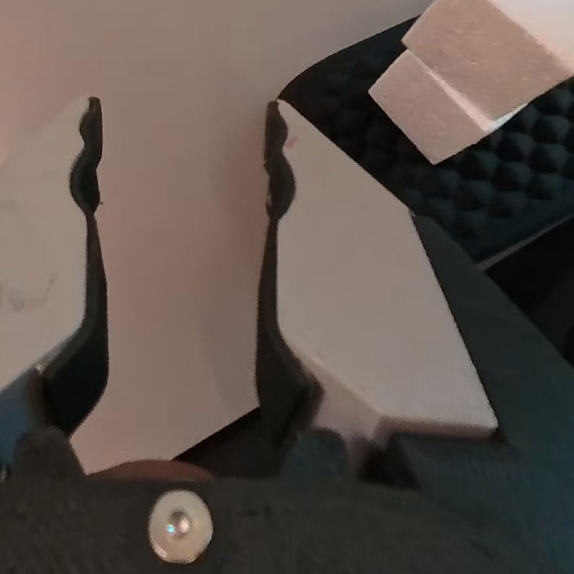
**Question:** Which would the camera see as farther away: the spot at pixel (348, 240) or the spot at pixel (498, 87)?
**Answer:** the spot at pixel (498, 87)

**Question:** Next, the distance between the spot at pixel (530, 460) and the spot at pixel (451, 382).
**Answer:** ~1.1 centimetres

**Question:** Checking: how far is the spot at pixel (451, 382) from my camera right now?
**Answer:** ~7.7 centimetres

**Question:** What depth does the camera see the spot at pixel (167, 66) at?
**Answer:** ~27.4 centimetres

**Question:** Find the distance between the spot at pixel (89, 185) and the camera.
**Answer:** ~10.2 centimetres

